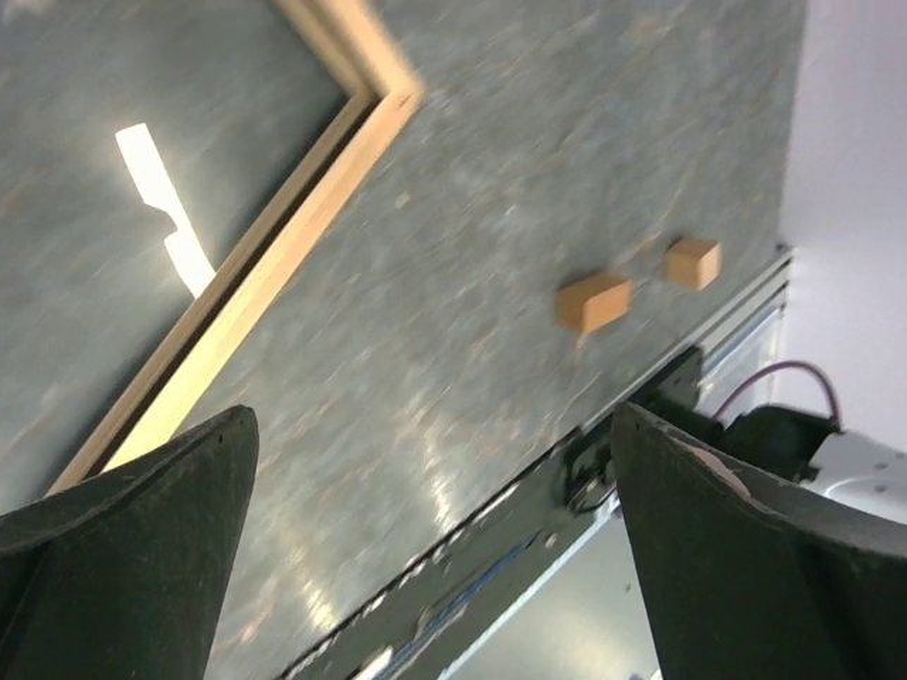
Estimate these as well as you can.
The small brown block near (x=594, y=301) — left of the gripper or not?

No

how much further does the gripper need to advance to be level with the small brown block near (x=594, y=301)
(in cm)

19

